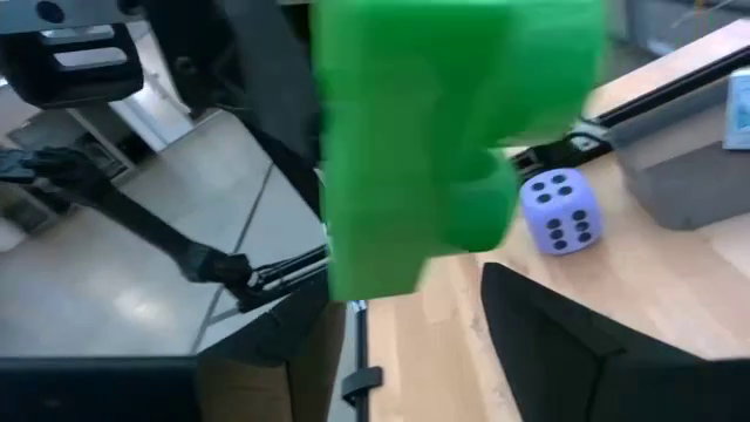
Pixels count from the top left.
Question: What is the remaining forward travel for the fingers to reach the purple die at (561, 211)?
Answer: Around 31.5 cm forward.

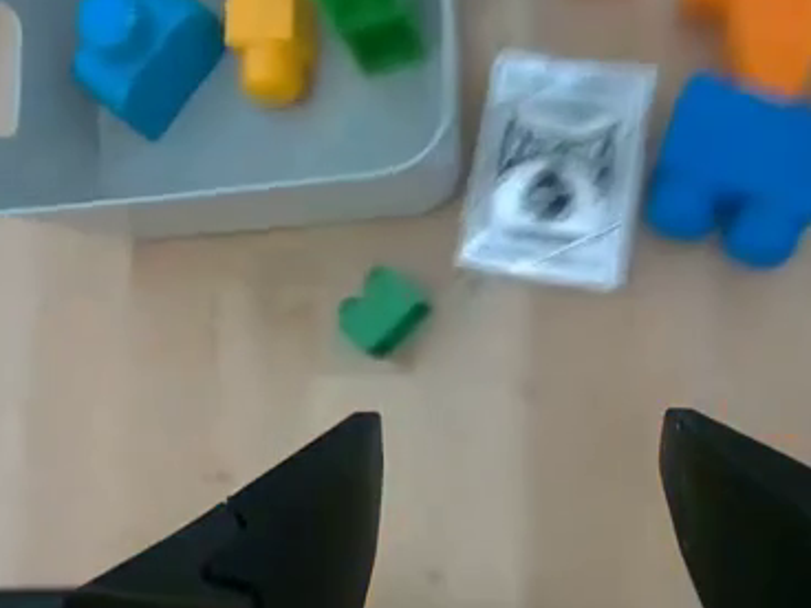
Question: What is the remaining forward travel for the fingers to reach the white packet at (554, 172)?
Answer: Around 19.3 cm forward.

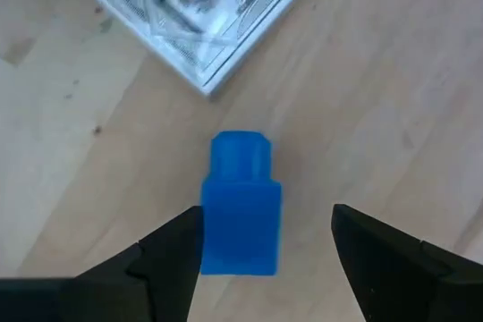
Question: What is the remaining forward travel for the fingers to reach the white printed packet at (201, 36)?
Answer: Around 3.4 cm forward.

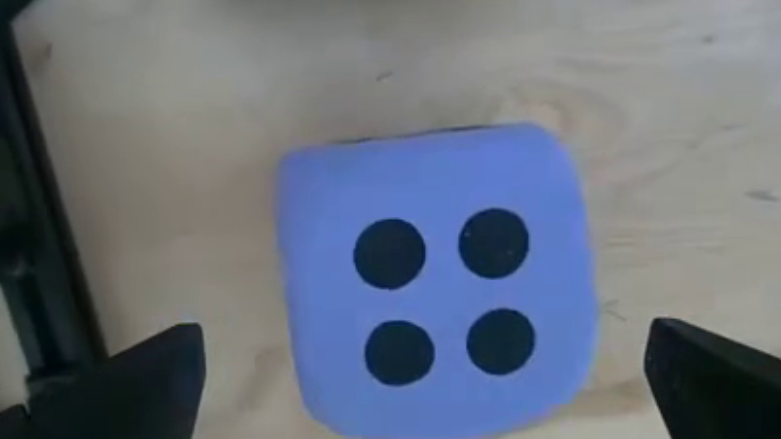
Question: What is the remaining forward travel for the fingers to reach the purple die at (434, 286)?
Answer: Around 4.3 cm forward.

